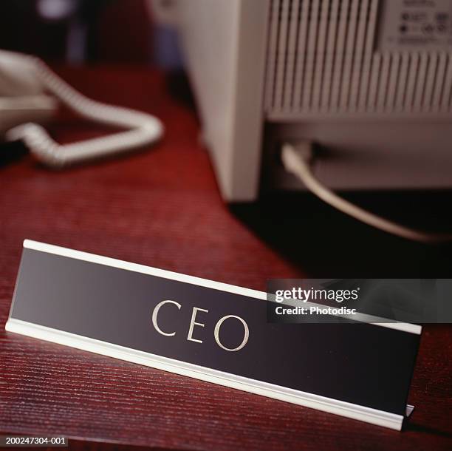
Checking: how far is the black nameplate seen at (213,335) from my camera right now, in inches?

16.2 in

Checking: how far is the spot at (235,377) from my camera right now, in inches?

16.3 in

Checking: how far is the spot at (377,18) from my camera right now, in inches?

20.6 in

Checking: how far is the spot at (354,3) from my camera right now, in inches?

20.3 in

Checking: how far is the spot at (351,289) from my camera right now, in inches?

16.9 in

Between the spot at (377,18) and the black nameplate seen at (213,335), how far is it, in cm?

23.6 cm

